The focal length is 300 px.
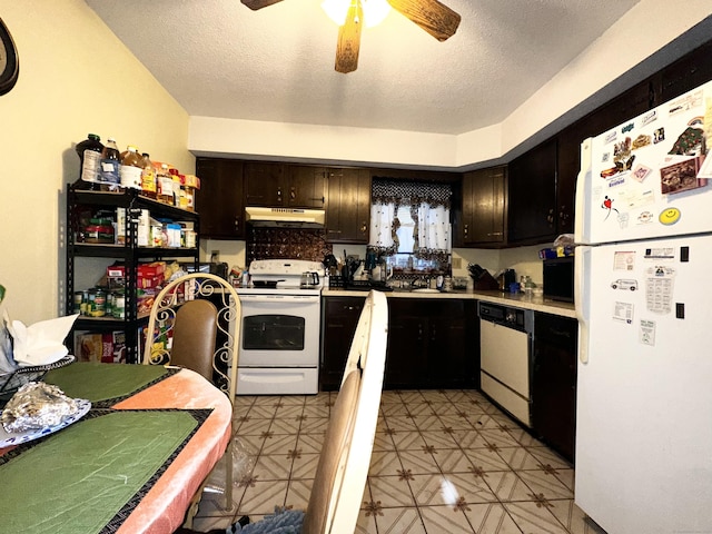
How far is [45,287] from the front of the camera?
136 cm

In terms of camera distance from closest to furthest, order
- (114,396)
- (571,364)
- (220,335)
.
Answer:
(114,396)
(571,364)
(220,335)

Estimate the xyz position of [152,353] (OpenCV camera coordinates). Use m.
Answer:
(-0.98, 0.42, 1.46)

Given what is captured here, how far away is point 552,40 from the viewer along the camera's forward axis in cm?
171

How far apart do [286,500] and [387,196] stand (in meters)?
2.70

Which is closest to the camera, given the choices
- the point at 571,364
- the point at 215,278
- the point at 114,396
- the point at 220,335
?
the point at 114,396

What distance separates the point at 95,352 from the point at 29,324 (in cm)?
28

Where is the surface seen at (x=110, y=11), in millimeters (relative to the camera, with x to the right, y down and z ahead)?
(-1292, -1344, 1594)

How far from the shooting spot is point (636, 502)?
1096 mm

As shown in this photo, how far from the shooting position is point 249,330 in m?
2.58

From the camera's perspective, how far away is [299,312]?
8.48 feet

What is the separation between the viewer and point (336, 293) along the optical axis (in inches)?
104

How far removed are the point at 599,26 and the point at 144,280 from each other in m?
2.76

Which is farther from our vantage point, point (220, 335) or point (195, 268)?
point (220, 335)

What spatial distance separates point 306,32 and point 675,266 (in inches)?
78.3

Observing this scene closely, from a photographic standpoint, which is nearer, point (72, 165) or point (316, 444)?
point (72, 165)

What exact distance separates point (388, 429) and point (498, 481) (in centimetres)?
71

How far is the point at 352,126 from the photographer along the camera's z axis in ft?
9.23

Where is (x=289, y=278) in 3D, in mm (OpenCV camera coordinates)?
(-622, 110, 2846)

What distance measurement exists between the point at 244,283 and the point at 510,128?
272 centimetres

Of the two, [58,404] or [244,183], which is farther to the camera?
[244,183]

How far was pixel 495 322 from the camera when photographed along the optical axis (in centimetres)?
246

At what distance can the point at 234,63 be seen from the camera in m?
1.96
